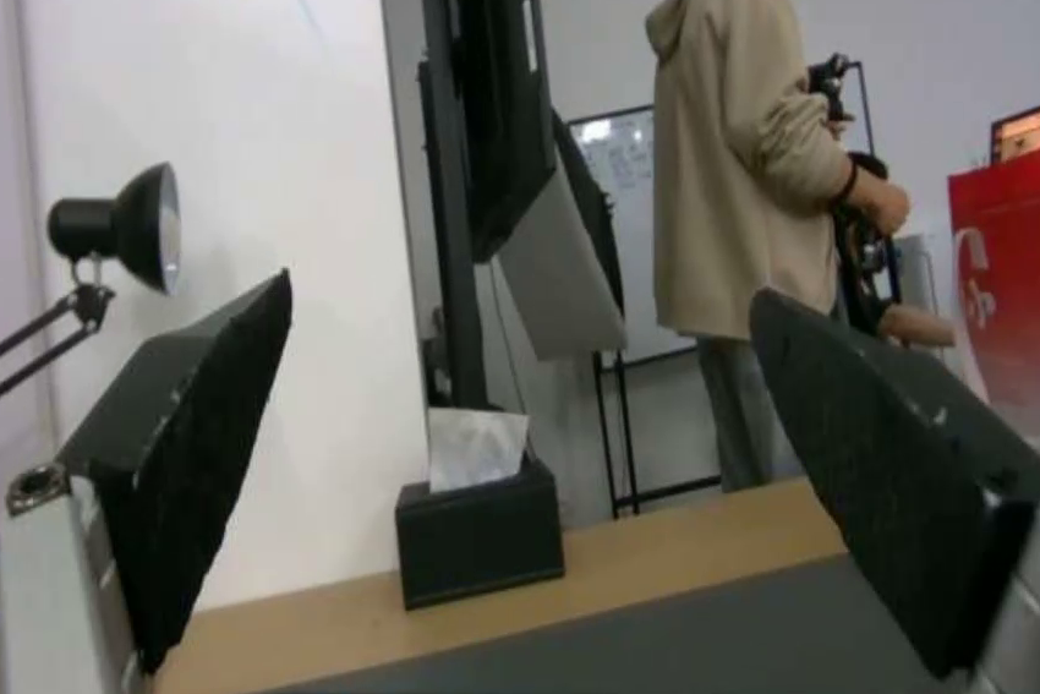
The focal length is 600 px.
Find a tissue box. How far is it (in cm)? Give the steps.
Position in the image: (487, 537)
Opposite edges: (399, 548), (558, 513)
Apparent span = √((558 − 399)² + (548 − 513)²) = 163 px
Actual span ≈ 19.4 cm
Depth = focal length × actual span / apparent span = 600 × 19.4 / 163 = 71.4 cm
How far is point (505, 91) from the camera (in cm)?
93.2
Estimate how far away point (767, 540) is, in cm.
73.0
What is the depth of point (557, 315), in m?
2.054
